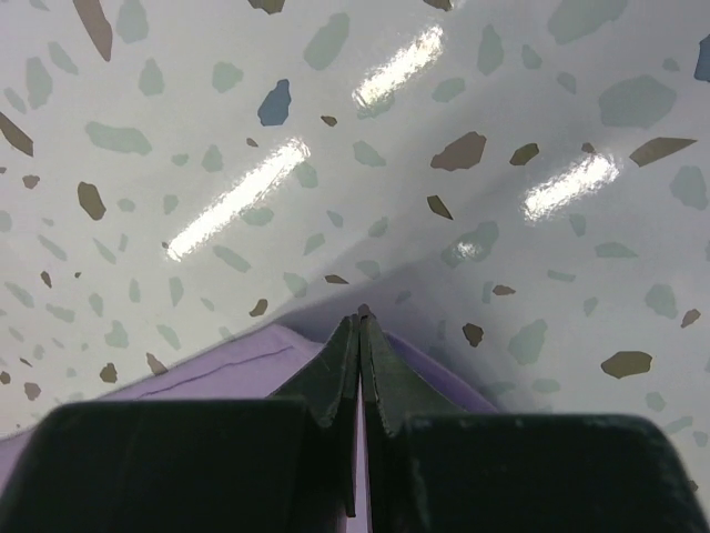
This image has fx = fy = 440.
Say how far the spot at (x=501, y=148) is from the spot at (x=274, y=343).
Options: 1.4 in | 2.8 in | 5.6 in
5.6 in
I need to know: is the spot at (x=625, y=471) over 0.7 in from the camera?
Options: Yes | No
Yes
From where this photo was taken, how far away is the spot at (x=501, y=148)?
Options: 6.1 in | 10.7 in | 18.6 in
6.1 in
